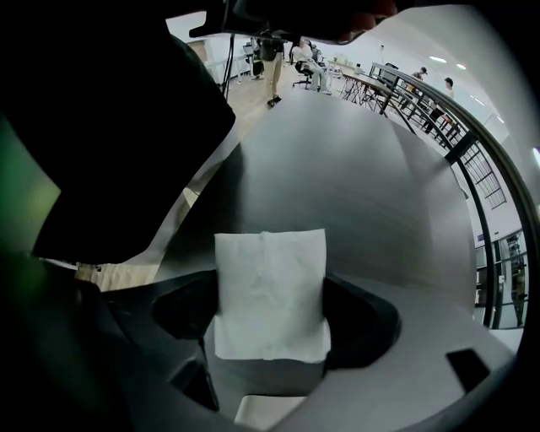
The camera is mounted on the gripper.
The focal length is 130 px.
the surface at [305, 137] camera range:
10.1 inches
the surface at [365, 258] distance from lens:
5.9 inches
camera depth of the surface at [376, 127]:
12.0 inches
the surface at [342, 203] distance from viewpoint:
7.3 inches
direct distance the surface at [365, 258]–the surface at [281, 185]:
6.6 inches
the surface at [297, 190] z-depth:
7.7 inches
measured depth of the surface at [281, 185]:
7.9 inches
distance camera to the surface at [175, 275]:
5.9 inches
